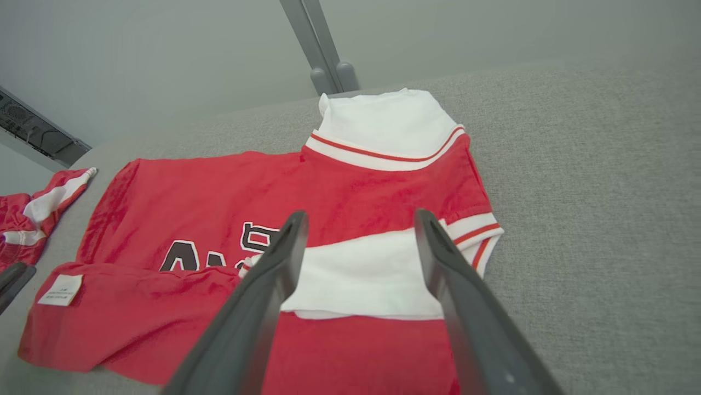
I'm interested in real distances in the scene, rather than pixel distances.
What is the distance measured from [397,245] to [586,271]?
4.47 inches

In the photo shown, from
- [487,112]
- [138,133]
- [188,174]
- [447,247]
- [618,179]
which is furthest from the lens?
[138,133]

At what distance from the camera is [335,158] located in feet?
0.769

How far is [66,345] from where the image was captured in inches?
8.48

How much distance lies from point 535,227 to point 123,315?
12.59 inches

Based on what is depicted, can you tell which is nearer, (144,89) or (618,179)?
(618,179)

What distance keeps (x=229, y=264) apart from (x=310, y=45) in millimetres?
542

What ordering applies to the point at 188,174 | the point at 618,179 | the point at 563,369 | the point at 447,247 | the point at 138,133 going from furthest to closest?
the point at 138,133 > the point at 188,174 > the point at 618,179 > the point at 563,369 > the point at 447,247

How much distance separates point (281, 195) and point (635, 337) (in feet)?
0.841

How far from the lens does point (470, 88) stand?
284 mm

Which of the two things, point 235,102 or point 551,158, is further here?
point 235,102

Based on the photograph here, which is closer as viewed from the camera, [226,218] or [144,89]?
[226,218]

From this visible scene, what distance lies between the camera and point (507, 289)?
0.163 m

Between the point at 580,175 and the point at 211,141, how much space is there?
15.19 inches

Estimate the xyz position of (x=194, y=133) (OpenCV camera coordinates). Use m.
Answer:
(-0.220, -0.090, 0.380)

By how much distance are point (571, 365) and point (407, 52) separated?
597mm

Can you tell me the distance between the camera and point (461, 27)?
52.1cm

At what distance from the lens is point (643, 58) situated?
24.8cm

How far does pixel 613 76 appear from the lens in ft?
0.791

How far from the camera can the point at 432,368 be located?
14.1cm

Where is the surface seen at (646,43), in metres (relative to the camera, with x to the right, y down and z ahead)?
(0.576, -0.297, 0.484)

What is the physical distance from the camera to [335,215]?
213mm

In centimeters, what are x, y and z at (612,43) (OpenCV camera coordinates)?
(51.2, -29.9, 49.7)
